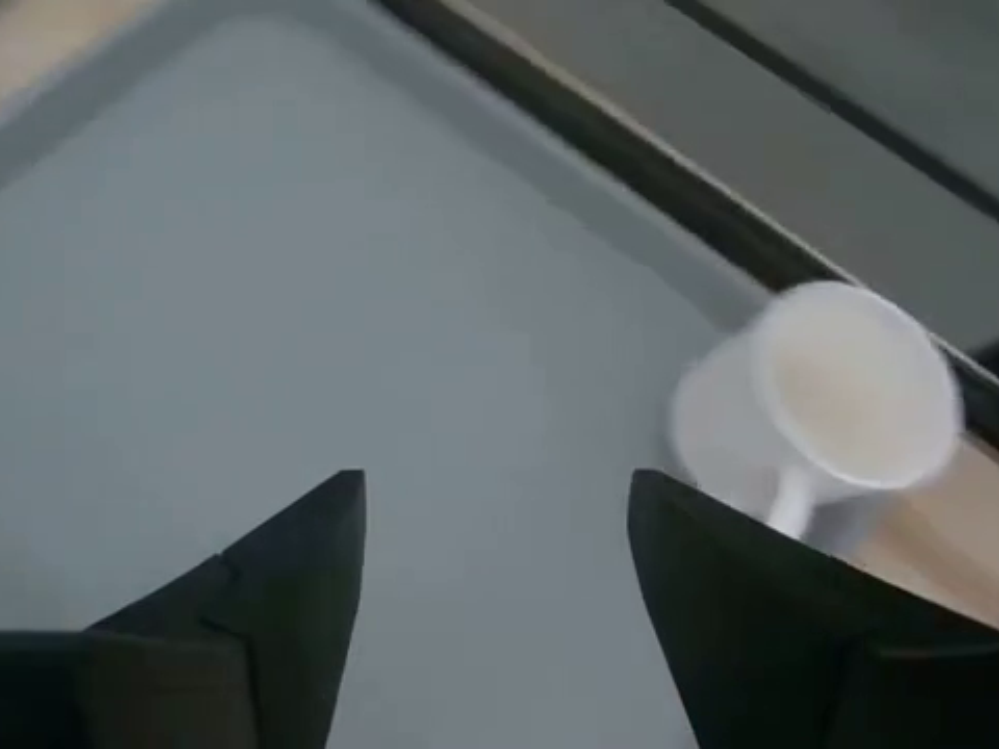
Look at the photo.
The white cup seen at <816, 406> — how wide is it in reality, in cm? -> The width across the white cup seen at <816, 406> works out to 8.0 cm.
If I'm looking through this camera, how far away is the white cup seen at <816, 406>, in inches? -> The distance from the camera to the white cup seen at <816, 406> is 10.5 in.
